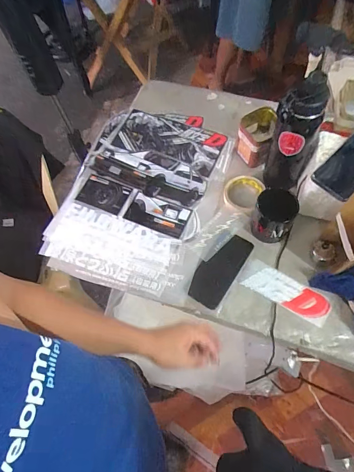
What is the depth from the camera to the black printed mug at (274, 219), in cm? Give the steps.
Opposite edges: (274, 188), (274, 243)
Physical size across the line of sight ≈ 11.2 cm
Size in the image = 243 − 188 = 55 px
Focal length ≈ 330 px
Distance = focal length × physical size ÷ size in the image = 330 × 11.2 ÷ 55 = 67.2 cm
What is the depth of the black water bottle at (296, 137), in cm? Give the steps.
Opposite edges: (315, 70), (283, 189)
Physical size across the line of sight ≈ 24.9 cm
Size in the image = √((315 − 283)² + (189 − 70)²) = 123 px
Distance = focal length × physical size ÷ size in the image = 330 × 24.9 ÷ 123 = 66.8 cm
